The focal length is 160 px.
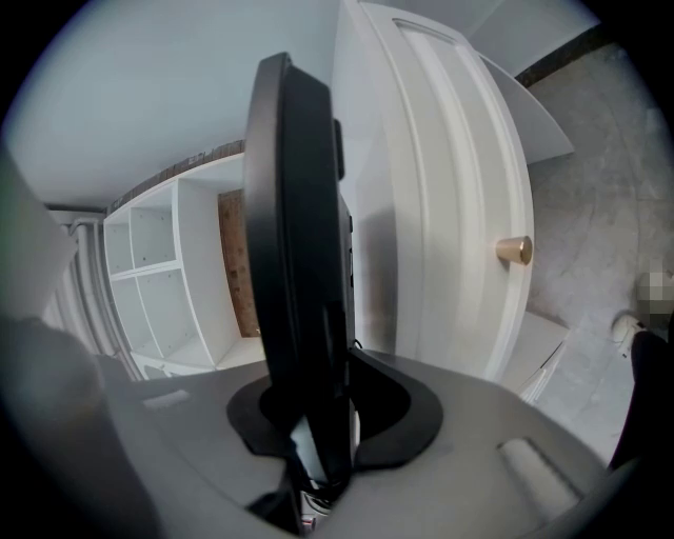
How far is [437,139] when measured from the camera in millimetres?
72

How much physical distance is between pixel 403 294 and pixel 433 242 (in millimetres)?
36

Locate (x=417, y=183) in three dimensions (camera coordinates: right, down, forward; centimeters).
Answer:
(4.3, -4.7, 7.6)

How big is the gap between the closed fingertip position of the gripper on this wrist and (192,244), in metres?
0.590

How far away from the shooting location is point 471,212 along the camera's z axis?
3.22 inches

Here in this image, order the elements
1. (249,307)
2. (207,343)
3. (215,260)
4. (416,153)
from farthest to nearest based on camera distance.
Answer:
(249,307) → (215,260) → (207,343) → (416,153)

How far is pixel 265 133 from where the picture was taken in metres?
0.043

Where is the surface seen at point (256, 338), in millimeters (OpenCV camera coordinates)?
(-374, 318, 648)

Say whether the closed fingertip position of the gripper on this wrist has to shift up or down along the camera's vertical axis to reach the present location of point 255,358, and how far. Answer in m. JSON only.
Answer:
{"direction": "down", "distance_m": 0.282}

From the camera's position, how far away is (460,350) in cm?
10.1

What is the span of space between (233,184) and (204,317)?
501 millimetres

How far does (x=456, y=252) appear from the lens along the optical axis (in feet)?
0.280

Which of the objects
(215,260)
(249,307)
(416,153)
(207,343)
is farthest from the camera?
(249,307)

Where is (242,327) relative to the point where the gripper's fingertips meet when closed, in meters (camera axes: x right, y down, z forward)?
(-0.488, 0.253, 0.620)

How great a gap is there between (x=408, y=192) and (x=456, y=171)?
3.9cm

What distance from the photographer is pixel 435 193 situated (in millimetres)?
78

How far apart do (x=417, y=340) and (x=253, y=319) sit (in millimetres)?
821

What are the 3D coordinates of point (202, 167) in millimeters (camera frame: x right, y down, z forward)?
(-400, -298, 338)

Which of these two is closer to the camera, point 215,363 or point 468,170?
point 468,170

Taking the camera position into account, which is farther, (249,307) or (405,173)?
(249,307)

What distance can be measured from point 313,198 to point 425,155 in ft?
0.250

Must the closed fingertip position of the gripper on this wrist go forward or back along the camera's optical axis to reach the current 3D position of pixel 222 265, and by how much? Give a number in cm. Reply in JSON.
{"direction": "forward", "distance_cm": 48.9}

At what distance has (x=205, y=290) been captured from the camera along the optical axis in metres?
0.477

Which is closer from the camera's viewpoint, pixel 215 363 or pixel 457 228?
pixel 457 228

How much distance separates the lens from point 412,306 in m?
0.092

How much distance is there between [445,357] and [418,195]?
118 mm

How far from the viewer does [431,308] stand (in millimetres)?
90
